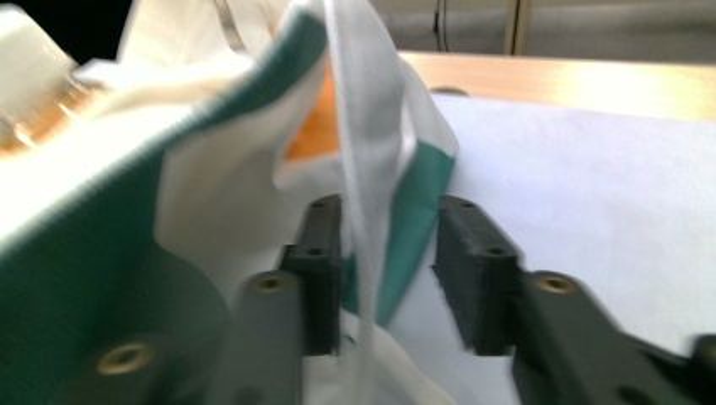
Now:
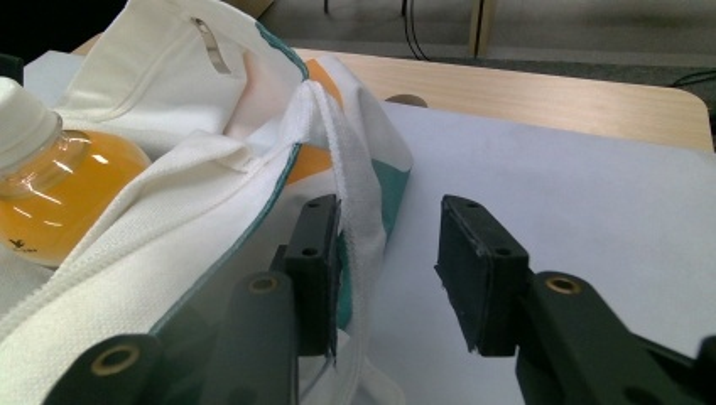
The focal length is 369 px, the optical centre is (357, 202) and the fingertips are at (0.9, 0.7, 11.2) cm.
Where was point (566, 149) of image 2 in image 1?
[635, 133]
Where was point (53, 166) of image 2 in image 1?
[60, 114]
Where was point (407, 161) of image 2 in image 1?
[453, 145]
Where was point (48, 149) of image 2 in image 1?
[58, 95]
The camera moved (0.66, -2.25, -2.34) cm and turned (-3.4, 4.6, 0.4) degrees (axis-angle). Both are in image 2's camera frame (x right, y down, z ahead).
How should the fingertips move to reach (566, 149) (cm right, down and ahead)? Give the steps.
Same point in image 1: (635, 133)
Lens distortion: small
With the camera's turn undone = (635, 133) rotated by (3.4, -4.6, -0.4) degrees = (594, 113)
Parallax in y = 113 - 149 = -36 px
Pixels from centre = 113 - 202 = -89 px
Depth = (focal length * move down - pixels from centre * move ahead) / parallax = (369 * (-2.25) - (-89) * (-2.34)) / (-36) = (-830.25 - 208.26) / (-36) = -1038.51 / (-36) = 28.8 cm
Right of the camera = (x - centre x) * depth / focal length = (566 - 357) * 28.8 / 369 = 16.3 cm
Down from the camera = (y - centre y) * depth / focal length = (149 - 202) * 28.8 / 369 = -4.1 cm
From the fingertips = (right, down, depth) - fingertips = (16.3, -4.1, 28.8) - (0.9, 0.7, 11.2) = (15.4, -4.8, 17.6) cm
Between the fingers? no
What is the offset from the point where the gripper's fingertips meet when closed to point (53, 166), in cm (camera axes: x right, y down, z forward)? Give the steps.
Same point in image 1: (60, 114)
Lens distortion: small
With the camera's turn undone = (60, 114) rotated by (3.4, -4.6, -0.4) degrees = (1, 85)
Parallax in y = 85 - 166 = -81 px
Pixels from centre = 85 - 202 = -117 px
Depth = (focal length * move down - pixels from centre * move ahead) / parallax = (369 * (-2.25) - (-117) * (-2.34)) / (-81) = (-830.25 - 273.78) / (-81) = -1104.03 / (-81) = 13.6 cm
Right of the camera ~ -11.4 cm
Down from the camera ~ -1.3 cm
From the fingertips = (right, down, depth) - fingertips = (-11.4, -1.3, 13.6) - (0.9, 0.7, 11.2) = (-12.3, -2.0, 2.4) cm
Between the fingers? no
